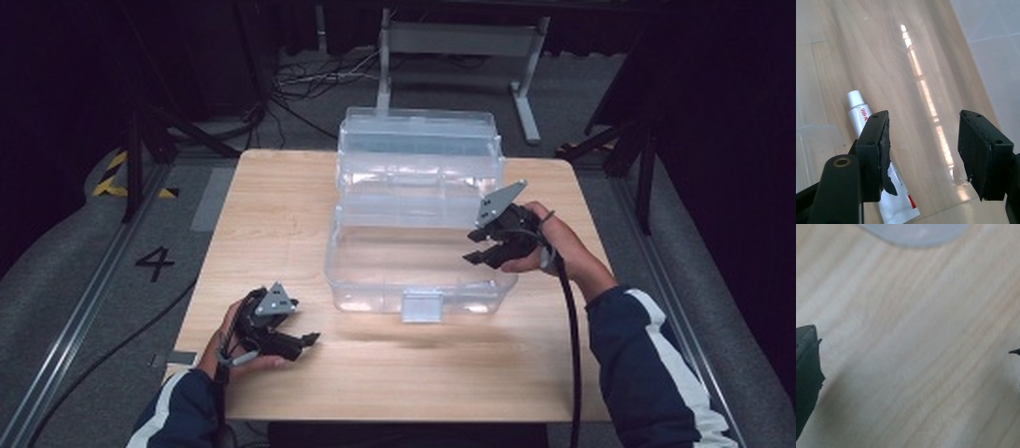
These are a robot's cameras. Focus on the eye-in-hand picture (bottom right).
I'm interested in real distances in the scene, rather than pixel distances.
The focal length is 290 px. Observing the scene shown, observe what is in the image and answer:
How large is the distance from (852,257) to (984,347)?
7.0cm

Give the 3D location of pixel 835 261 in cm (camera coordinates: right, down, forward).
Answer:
(-3.2, -3.4, 13.2)

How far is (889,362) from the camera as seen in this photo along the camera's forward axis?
0.365ft

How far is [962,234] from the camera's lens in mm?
139

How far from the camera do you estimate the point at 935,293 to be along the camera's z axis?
0.410ft

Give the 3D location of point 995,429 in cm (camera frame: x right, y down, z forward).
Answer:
(3.0, 3.3, 10.1)

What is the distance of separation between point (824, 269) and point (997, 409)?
0.303ft

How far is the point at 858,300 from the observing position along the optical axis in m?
0.123

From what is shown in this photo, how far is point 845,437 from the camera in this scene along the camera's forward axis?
0.099 metres

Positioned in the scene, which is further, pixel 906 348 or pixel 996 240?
pixel 996 240

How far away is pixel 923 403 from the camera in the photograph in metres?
0.104

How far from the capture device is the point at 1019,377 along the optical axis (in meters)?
0.109

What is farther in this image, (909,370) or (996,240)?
(996,240)

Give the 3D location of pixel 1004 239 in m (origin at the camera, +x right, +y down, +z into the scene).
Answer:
(0.044, -0.044, 0.138)

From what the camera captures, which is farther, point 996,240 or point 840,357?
point 996,240

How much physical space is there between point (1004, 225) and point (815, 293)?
93mm

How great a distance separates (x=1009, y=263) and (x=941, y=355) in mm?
54

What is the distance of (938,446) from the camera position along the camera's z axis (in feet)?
0.323

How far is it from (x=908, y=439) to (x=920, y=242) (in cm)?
8.7

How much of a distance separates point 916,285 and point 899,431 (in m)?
0.061

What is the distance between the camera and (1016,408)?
0.104 meters
